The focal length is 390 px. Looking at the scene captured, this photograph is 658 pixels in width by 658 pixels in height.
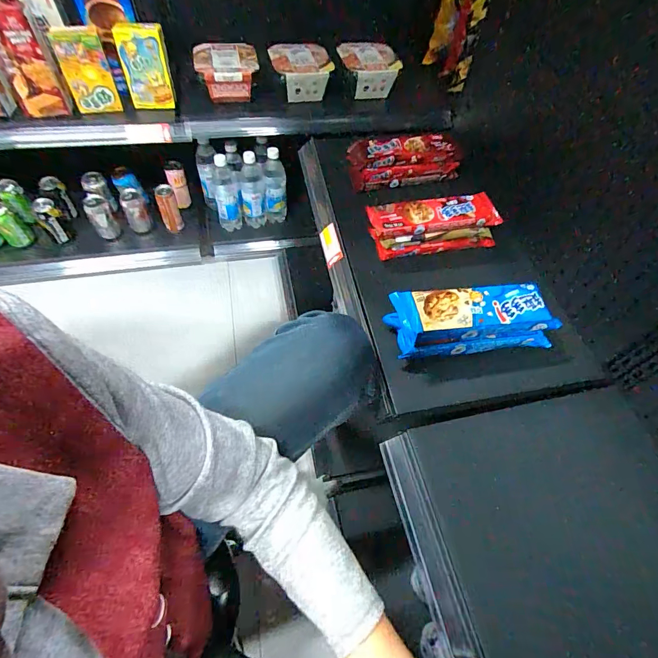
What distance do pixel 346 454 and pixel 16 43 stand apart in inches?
40.88

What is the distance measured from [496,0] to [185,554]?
1062mm

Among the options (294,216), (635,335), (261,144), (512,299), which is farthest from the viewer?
(294,216)

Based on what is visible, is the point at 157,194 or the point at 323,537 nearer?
the point at 323,537

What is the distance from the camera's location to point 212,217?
3.955 ft

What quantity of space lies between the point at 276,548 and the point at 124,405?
20.4cm

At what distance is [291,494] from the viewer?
1.289ft

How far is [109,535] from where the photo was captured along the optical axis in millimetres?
265

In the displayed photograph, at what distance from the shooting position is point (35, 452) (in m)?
0.234

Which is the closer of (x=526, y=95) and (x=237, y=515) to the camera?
(x=237, y=515)

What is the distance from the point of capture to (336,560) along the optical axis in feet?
1.212

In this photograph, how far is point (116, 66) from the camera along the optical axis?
2.672ft

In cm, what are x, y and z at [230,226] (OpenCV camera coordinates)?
(-28.5, -29.9, 113.4)

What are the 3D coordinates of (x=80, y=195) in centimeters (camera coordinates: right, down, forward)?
(-65.3, -35.0, 102.6)

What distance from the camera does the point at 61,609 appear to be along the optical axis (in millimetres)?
246

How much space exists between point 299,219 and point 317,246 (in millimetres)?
93

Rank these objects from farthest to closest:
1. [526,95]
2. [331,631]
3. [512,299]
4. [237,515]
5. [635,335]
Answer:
1. [526,95]
2. [635,335]
3. [512,299]
4. [237,515]
5. [331,631]

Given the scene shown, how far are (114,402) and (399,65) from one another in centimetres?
101.3

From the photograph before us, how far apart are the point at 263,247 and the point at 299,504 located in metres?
0.891

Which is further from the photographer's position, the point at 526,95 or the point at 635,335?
the point at 526,95

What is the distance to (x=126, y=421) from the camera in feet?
0.910

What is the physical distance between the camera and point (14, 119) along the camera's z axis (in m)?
0.814

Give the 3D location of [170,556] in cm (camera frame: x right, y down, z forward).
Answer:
(-17.4, 25.1, 42.9)
